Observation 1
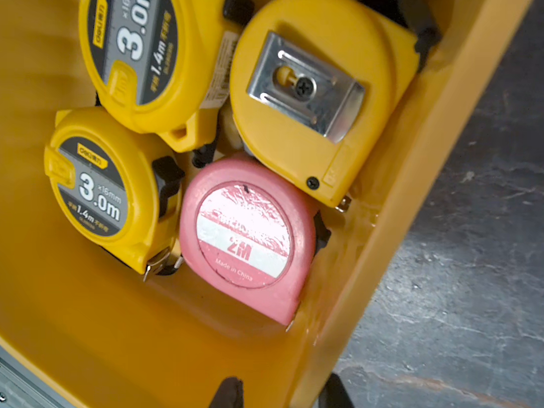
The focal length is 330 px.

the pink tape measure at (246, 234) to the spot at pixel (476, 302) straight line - 3.7 inches
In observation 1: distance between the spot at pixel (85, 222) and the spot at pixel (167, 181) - 1.8 inches
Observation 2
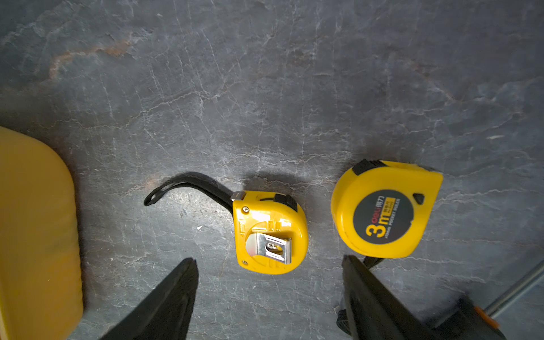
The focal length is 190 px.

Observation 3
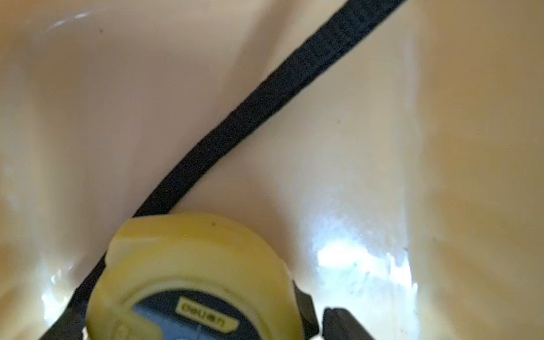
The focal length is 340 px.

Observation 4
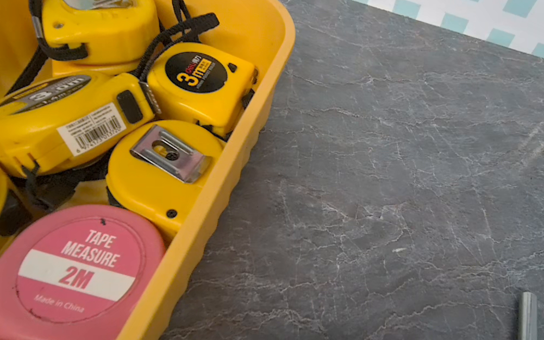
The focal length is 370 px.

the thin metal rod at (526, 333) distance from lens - 6.8 inches
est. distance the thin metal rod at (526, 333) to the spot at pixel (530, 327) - 0.2 inches
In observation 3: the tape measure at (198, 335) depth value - 3.5 inches
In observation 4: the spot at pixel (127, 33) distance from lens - 8.8 inches
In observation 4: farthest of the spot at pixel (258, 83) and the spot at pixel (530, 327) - the spot at pixel (258, 83)
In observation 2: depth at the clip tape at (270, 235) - 5.4 inches
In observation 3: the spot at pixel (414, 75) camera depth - 4.3 inches
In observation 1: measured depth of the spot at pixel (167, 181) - 5.4 inches
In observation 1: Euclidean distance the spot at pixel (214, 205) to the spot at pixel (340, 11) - 3.0 inches
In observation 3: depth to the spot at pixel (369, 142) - 4.4 inches
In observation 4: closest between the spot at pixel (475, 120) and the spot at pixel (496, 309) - the spot at pixel (496, 309)
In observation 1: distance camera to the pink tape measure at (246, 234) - 5.2 inches
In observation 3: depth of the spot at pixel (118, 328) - 3.4 inches
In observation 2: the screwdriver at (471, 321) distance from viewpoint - 5.4 inches
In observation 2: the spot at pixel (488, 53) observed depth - 4.3 inches
